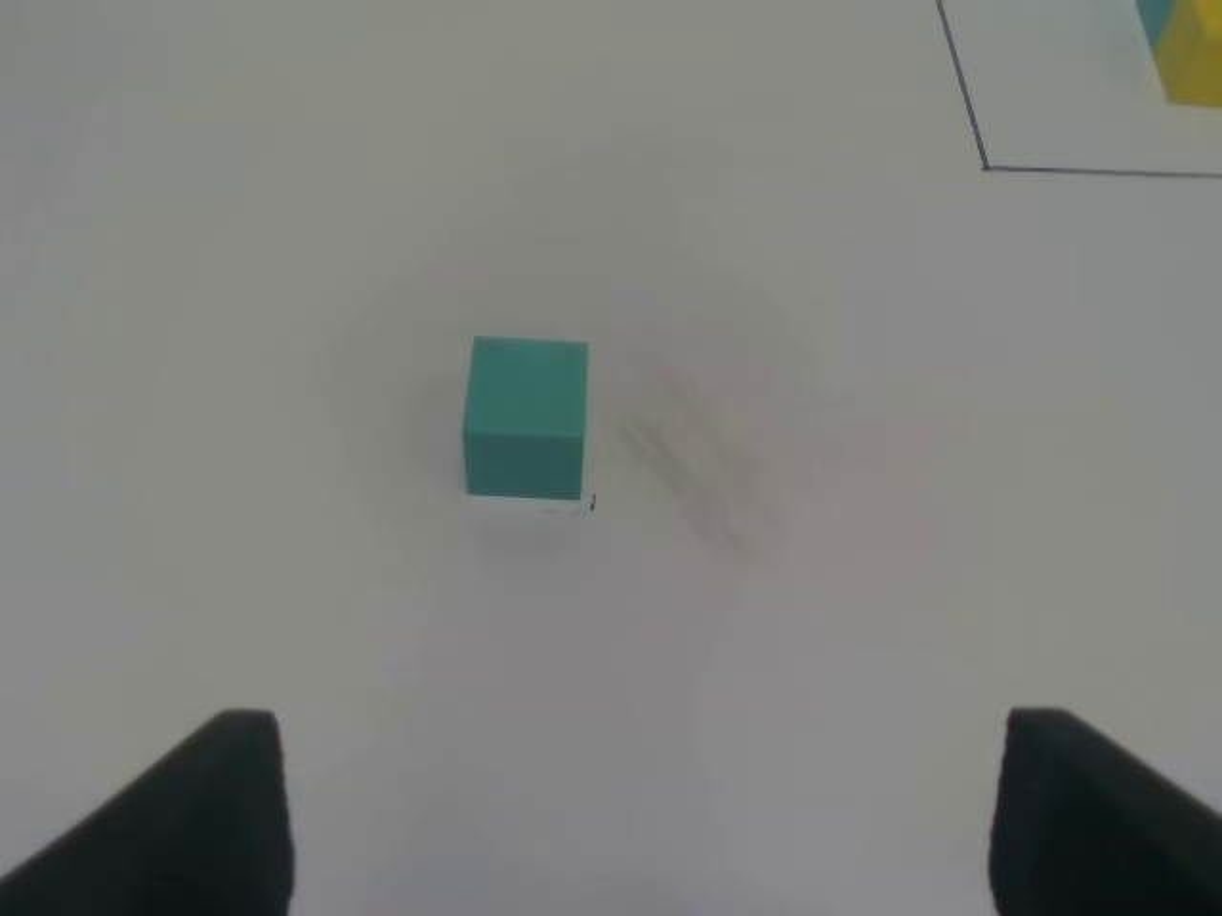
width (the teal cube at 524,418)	39 mm.
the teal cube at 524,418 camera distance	375 mm.
